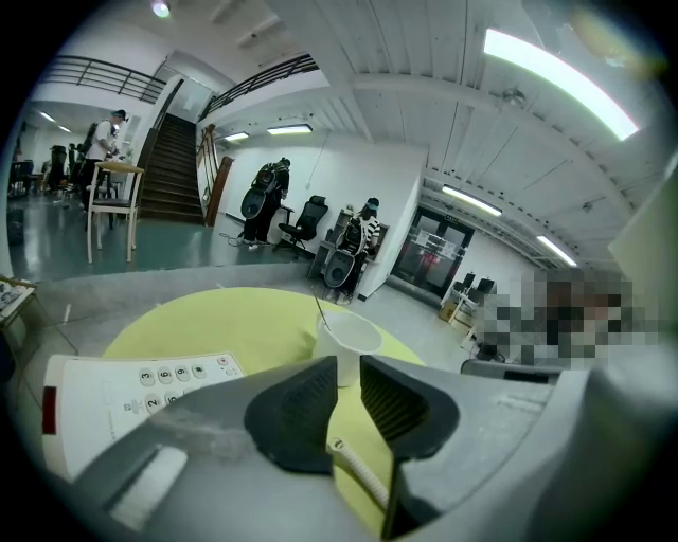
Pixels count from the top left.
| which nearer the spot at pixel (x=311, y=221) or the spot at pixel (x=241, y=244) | the spot at pixel (x=241, y=244) |
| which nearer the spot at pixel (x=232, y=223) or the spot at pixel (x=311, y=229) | the spot at pixel (x=311, y=229) |
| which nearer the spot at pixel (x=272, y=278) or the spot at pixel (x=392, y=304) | the spot at pixel (x=272, y=278) |
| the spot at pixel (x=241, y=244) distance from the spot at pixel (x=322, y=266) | 147 cm |
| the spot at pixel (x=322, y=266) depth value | 300 cm |
